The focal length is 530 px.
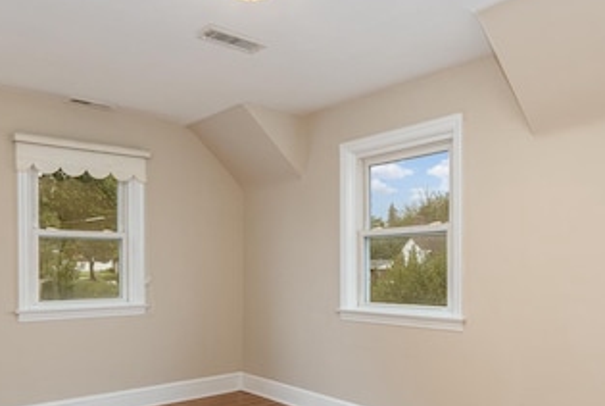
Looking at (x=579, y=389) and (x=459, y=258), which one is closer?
(x=579, y=389)

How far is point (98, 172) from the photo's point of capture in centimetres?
430

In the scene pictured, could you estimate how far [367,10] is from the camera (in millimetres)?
2816

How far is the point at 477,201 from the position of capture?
3350 mm

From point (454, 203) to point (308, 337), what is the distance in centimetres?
172

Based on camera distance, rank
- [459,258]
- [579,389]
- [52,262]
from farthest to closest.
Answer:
[52,262]
[459,258]
[579,389]

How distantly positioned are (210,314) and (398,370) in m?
1.97

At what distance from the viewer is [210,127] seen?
4741 millimetres

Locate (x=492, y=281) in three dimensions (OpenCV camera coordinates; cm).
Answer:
(115, 49, 321)

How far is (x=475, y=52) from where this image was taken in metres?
3.31

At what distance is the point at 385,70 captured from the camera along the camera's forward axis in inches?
142

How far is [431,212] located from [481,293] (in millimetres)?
711

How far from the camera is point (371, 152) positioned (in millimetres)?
4108

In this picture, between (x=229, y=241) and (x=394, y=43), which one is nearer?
(x=394, y=43)

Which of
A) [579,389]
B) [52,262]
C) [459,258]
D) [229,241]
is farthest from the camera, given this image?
[229,241]

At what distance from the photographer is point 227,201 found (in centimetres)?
511

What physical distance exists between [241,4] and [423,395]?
2.60 m

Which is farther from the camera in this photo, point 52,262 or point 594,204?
point 52,262

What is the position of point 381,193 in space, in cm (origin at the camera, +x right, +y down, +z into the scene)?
(59, -5, 412)

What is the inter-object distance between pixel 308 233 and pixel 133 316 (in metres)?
1.63

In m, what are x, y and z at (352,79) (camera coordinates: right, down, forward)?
(0.33, -0.80, 3.78)

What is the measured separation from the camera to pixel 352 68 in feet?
11.7

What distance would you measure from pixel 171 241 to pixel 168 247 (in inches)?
2.5
